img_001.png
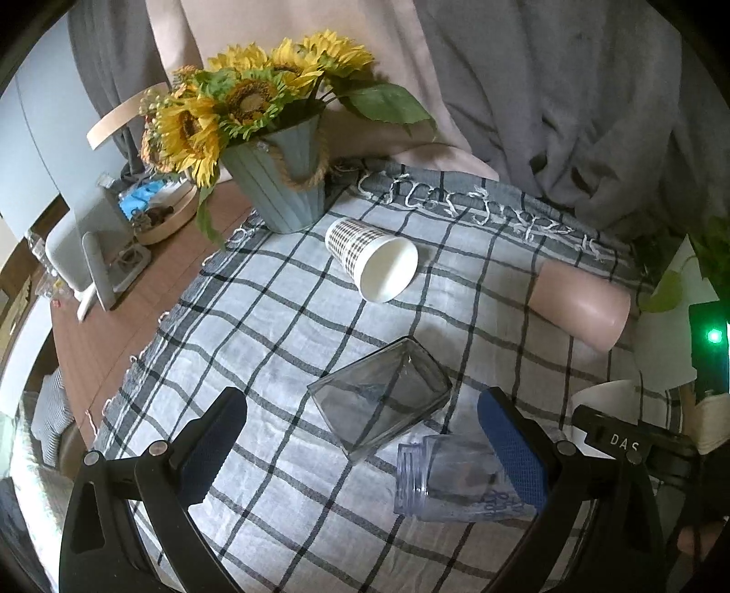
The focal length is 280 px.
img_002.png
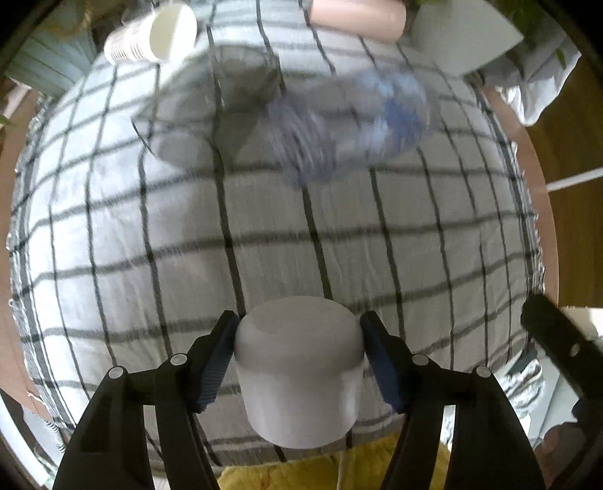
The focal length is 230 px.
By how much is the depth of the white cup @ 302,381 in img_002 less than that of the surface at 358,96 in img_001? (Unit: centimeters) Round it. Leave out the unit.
17
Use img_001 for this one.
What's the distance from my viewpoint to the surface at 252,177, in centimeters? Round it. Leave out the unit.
29
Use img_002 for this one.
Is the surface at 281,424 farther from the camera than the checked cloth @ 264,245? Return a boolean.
False
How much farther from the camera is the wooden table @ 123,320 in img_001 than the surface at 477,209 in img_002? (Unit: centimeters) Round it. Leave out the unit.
15
